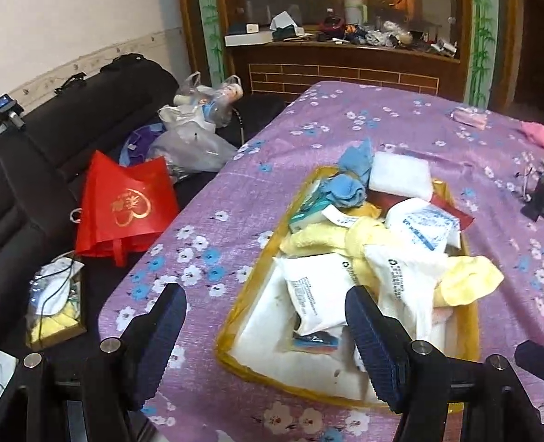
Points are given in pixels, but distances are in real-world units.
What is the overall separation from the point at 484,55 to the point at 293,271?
5.217 feet

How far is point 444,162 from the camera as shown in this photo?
0.41 m

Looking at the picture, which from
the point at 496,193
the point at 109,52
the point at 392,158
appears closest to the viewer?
the point at 392,158

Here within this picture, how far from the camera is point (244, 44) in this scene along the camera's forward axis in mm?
1268

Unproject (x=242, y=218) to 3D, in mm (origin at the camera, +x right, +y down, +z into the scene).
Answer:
(-37, -4, 357)

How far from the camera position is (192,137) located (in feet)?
3.26

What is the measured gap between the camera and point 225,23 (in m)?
1.24

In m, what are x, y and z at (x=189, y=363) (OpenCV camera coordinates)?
(-0.069, 0.121, 0.215)

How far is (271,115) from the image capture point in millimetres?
1267

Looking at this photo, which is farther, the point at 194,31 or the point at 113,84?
the point at 194,31

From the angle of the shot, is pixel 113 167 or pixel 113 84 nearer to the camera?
pixel 113 167

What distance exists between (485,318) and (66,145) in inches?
48.09

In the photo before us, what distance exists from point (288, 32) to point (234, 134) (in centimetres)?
60.4

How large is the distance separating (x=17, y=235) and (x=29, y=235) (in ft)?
0.15

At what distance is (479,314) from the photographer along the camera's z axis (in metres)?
0.22

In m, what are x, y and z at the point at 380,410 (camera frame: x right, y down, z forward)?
(0.082, 0.141, 0.170)

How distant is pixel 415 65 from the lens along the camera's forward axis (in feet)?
3.52

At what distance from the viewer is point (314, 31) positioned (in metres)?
1.20

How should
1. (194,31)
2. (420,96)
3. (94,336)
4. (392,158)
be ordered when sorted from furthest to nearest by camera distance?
(194,31), (420,96), (94,336), (392,158)

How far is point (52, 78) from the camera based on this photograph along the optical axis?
865mm

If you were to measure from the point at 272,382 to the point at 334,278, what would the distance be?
9.1 centimetres

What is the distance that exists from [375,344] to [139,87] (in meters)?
1.42
